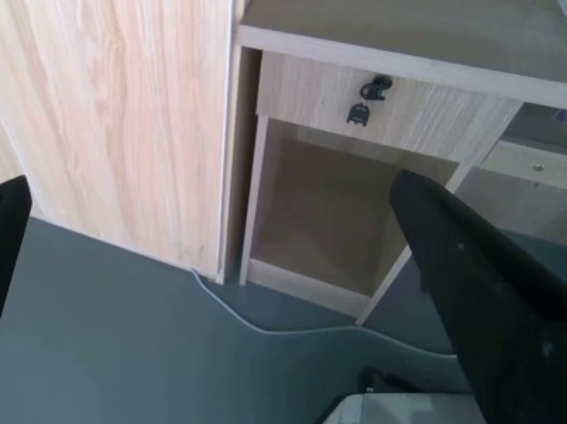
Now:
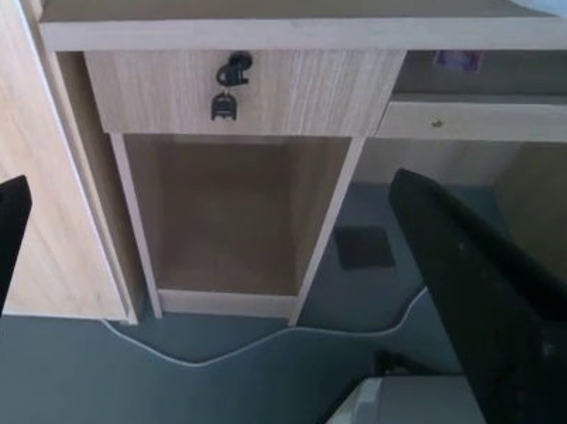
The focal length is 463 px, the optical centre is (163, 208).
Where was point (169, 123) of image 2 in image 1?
[311, 117]
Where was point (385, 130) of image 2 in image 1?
[490, 163]
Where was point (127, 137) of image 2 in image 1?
[271, 121]
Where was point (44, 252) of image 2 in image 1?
[172, 199]
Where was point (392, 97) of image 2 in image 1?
[502, 138]
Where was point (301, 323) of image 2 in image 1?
[367, 325]
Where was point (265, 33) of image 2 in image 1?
[408, 65]
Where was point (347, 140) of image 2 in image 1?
[455, 165]
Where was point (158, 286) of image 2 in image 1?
[251, 255]
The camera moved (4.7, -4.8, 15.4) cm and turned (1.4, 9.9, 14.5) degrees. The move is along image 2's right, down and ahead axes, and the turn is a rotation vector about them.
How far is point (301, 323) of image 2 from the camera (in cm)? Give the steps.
In image 1: (367, 325)
Lens distortion: small
With the camera's turn undone = (367, 325) rotated by (-1.4, -9.9, -14.5) degrees = (301, 287)
Shift in y = 287 − 323 = -36 px
Pixels from centre = 287 − 208 = 79 px
Depth = (focal length × move down − pixels from centre × move ahead) / shift = (463 × (-4.8) − 79 × 15.4) / (-36) = (-2222.4 − 1216.6) / (-36) = -3439 / (-36) = 95.5 cm
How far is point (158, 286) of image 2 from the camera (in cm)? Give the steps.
In image 1: (251, 255)
Lens distortion: small
With the camera's turn undone = (251, 255) rotated by (-1.4, -9.9, -14.5) degrees = (181, 252)
Shift in y = 252 − 286 = -34 px
Pixels from centre = 252 − 208 = 44 px
Depth = (focal length × move down − pixels from centre × move ahead) / shift = (463 × (-4.8) − 44 × 15.4) / (-34) = (-2222.4 − 677.6) / (-34) = -2900 / (-34) = 85.3 cm
